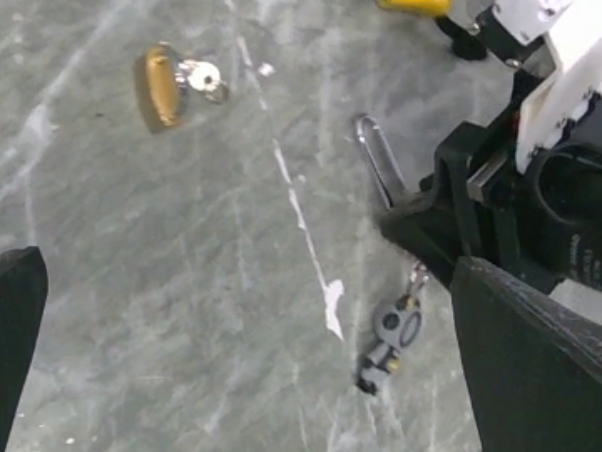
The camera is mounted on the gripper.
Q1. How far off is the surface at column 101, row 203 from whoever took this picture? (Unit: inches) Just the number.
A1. 13.5

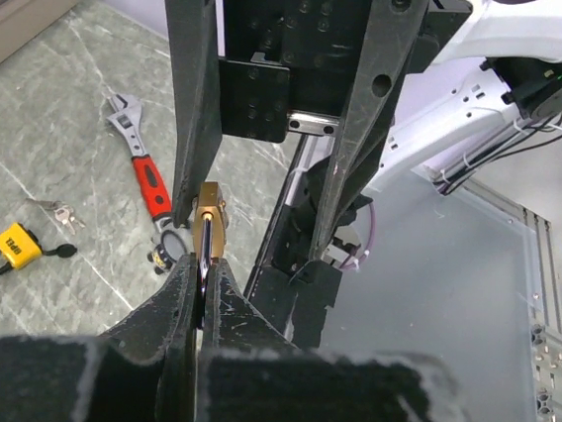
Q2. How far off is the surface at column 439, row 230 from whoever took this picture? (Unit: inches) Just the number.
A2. 33.3

